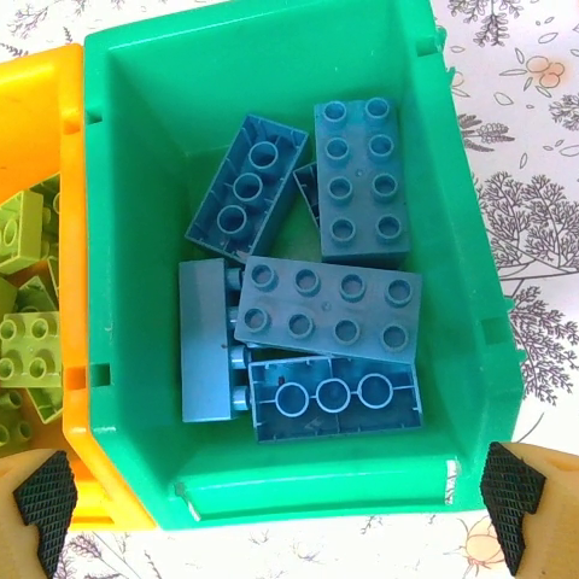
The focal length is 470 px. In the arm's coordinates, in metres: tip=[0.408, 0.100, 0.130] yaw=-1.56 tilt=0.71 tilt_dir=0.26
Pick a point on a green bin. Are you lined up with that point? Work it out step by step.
Green bin: at (305, 497)
Where the gripper would land, going straight down: (322, 439)
Offset right in the picture ≈ -0.006 m
Offset up in the picture ≈ -0.019 m
Picture right, in the arm's axes = (cos(yaw), sin(yaw)) = (cos(-1.56), sin(-1.56)) = (0.011, -1.000)
Picture up, in the arm's axes = (-sin(yaw), cos(yaw)) = (1.000, 0.011)
Move = offset right * picture right + offset up * picture up = -0.006 * (0.011, -1.000) + (-0.019) * (1.000, 0.011) = (-0.019, 0.006) m
New position = tip + move = (0.408, 0.100) + (-0.019, 0.006) = (0.389, 0.106) m
Length of the move = sqrt((-0.019)^2 + 0.006^2) = 0.01992 m
Lined up (within 0.02 m)? 0.01992 < 0.02, so yes
